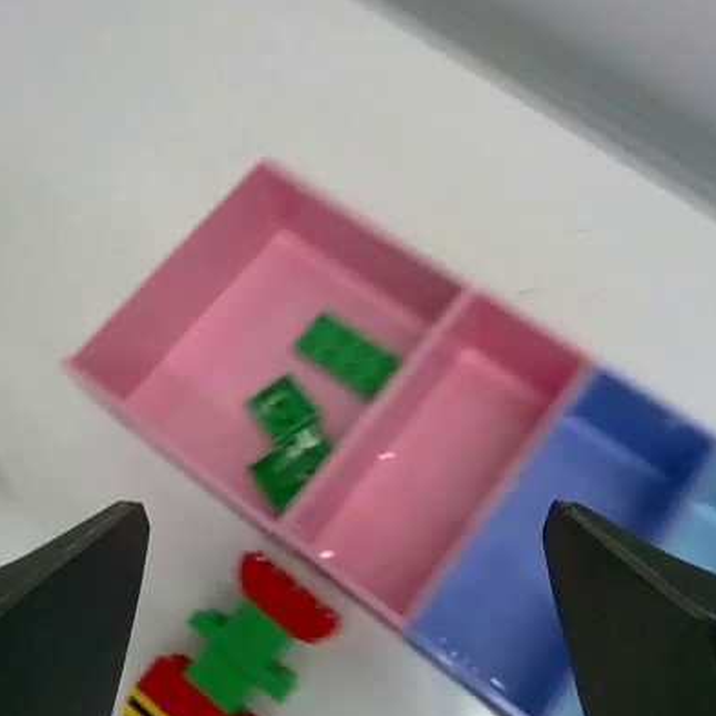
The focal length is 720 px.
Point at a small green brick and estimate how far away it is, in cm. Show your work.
Position in the image: (281, 409)
Opposite edges: (267, 386), (297, 430)
Size in pixels = sqrt((297 - 267)^2 + (430 - 386)^2) = 53 px
Physical size: about 3.2 cm
Distance = focal length * physical size / size in pixels = 720 * 3.2 / 53 = 43.5 cm
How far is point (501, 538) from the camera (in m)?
0.400
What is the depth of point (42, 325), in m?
0.466
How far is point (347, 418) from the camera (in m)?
0.429
